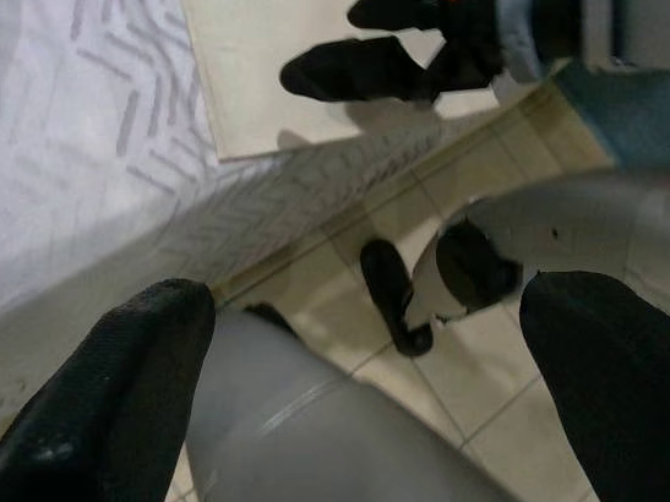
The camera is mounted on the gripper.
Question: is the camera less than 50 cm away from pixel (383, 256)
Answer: No

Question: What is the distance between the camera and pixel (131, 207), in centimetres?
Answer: 26.9

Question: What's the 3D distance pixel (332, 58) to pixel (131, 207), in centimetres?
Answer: 13.2

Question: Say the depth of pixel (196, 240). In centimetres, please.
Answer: 34.2

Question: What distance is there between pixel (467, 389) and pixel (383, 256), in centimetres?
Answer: 23.9

